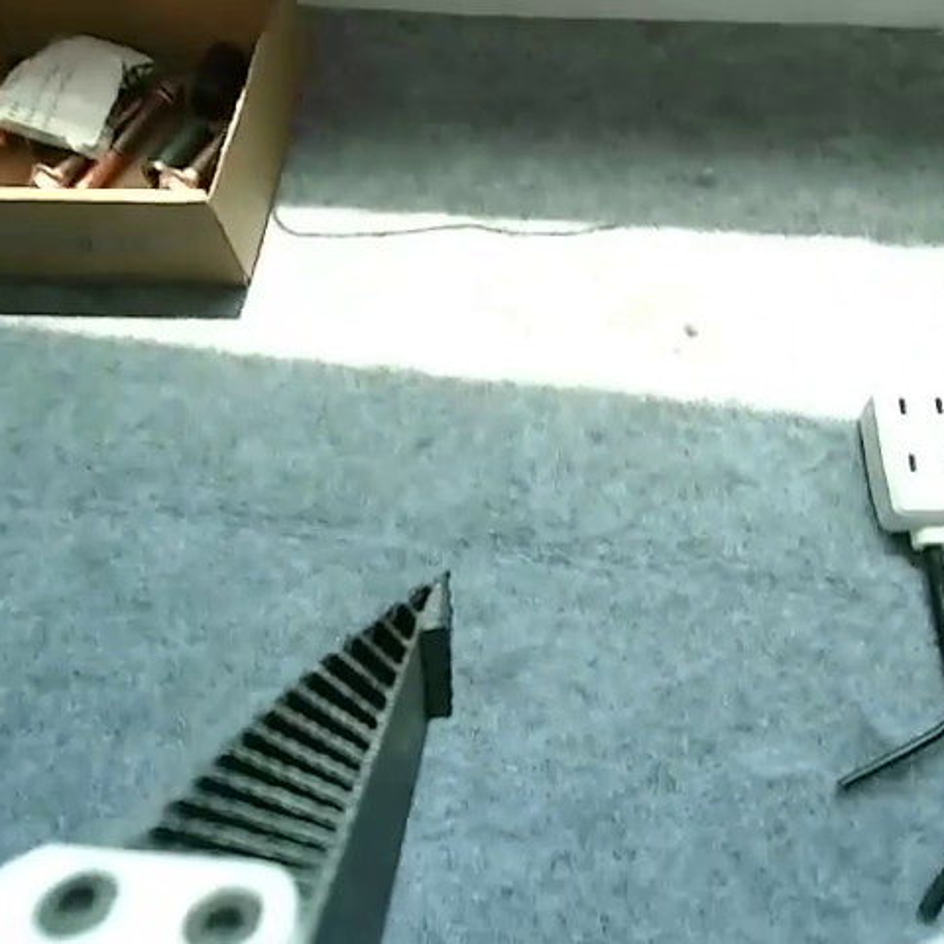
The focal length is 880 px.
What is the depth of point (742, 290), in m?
0.354
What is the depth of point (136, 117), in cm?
40.1
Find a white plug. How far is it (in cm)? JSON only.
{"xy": [915, 431], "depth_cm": 29.5}
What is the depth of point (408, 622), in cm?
12.0
